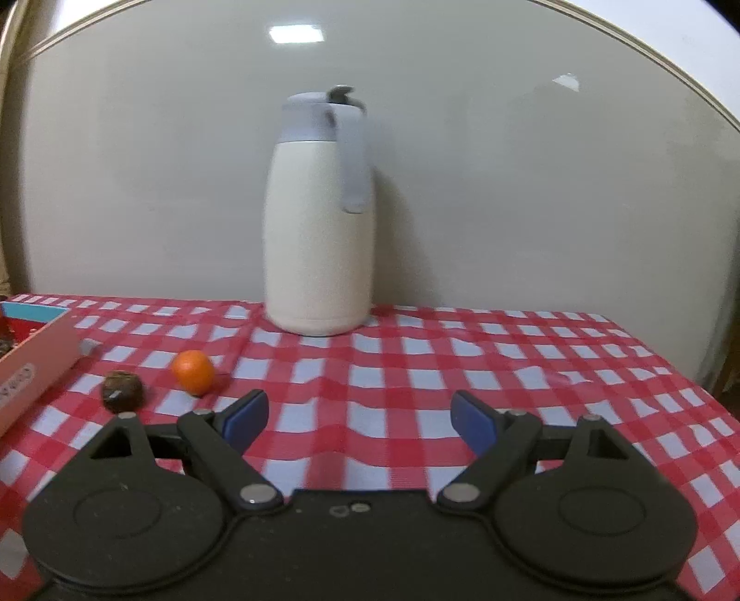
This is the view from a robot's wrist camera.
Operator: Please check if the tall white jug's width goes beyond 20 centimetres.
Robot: Nope.
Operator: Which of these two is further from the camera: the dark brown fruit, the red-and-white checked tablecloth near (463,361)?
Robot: red-and-white checked tablecloth
